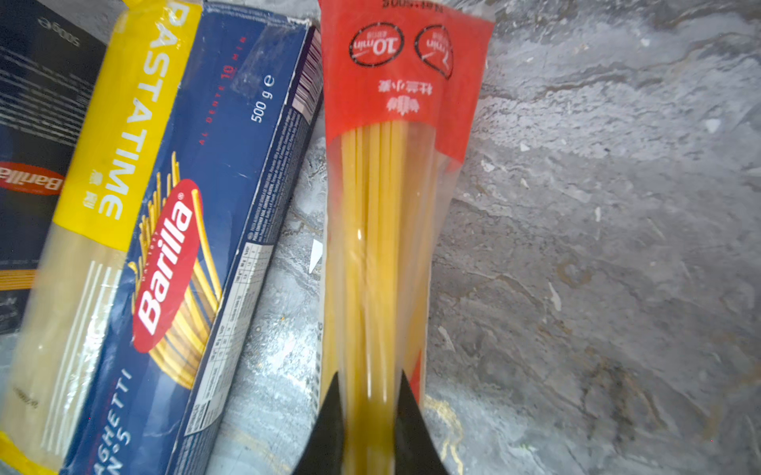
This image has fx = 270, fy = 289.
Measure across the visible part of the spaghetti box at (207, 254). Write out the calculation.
Physical size ≈ 7.5 cm
Opposite edges: (134, 231), (264, 272)
Size in the image = √((264 - 134)² + (272 - 231)²) = 136 px
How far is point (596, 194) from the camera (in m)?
0.127
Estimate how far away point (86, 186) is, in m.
0.163
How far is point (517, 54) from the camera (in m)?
0.140
